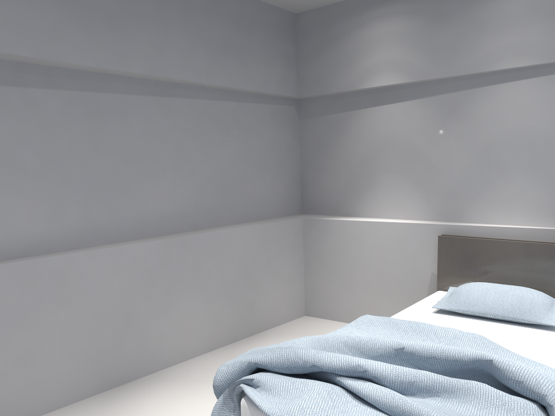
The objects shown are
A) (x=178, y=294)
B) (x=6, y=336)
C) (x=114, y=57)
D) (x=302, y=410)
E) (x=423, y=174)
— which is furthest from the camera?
(x=423, y=174)

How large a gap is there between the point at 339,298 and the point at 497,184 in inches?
62.6

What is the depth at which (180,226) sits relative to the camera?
3.57 metres

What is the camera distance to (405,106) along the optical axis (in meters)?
3.89

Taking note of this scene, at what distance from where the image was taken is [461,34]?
11.5 feet

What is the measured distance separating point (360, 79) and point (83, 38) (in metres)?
2.20

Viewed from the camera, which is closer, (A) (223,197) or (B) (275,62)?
(A) (223,197)

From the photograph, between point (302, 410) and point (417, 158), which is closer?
point (302, 410)

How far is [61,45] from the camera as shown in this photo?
2705 millimetres

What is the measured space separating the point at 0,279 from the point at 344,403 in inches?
75.3

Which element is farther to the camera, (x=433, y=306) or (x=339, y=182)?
(x=339, y=182)

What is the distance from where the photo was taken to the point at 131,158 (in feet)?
10.6

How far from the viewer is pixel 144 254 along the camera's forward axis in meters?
3.18

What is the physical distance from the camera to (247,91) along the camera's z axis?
13.2 feet

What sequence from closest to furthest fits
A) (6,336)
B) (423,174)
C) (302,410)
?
(302,410)
(6,336)
(423,174)

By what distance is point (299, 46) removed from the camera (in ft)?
14.4

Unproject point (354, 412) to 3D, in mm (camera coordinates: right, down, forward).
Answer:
(287, 759, 1784)

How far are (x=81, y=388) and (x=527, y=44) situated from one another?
3.62 m

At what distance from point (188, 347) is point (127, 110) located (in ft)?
5.62

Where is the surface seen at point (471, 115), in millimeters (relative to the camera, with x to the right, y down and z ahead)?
(1438, -684, 3556)

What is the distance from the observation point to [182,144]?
356 centimetres

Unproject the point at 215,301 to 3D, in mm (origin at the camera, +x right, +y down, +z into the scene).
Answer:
(-465, 711, 3634)

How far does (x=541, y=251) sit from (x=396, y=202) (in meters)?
1.19
